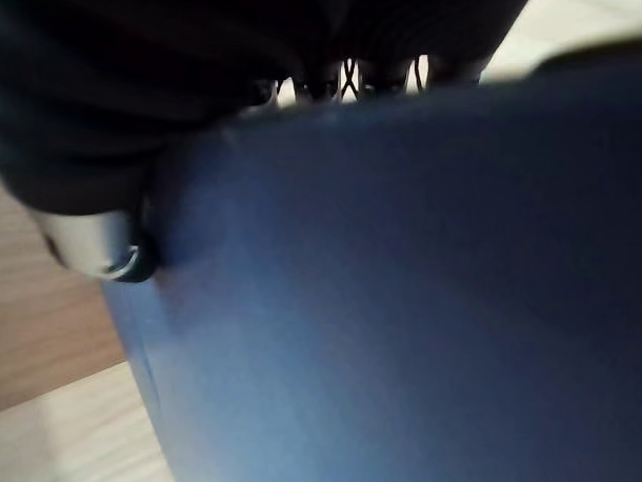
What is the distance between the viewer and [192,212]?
0.264 ft

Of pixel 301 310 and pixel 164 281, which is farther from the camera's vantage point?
pixel 164 281

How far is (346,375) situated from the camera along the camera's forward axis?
2.64 inches

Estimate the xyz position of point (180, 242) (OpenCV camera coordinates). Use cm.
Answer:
(-3.8, 0.0, 8.8)

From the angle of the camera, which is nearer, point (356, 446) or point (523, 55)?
point (356, 446)

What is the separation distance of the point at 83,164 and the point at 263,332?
0.166 feet

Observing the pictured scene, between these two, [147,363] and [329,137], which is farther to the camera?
[147,363]

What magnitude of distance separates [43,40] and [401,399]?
77mm

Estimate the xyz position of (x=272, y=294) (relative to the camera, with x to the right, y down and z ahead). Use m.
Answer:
(-0.011, 0.012, 0.073)

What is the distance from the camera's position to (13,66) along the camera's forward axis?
4.3 cm

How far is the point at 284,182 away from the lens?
0.061 m

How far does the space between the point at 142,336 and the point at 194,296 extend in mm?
53

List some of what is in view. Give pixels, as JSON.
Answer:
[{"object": "blue folder", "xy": [403, 303]}]

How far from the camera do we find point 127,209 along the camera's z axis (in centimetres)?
7.5

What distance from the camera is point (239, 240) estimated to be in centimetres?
7.4

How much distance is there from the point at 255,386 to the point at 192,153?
2.45 inches

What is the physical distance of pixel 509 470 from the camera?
5.3cm

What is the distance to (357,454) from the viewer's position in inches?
2.86
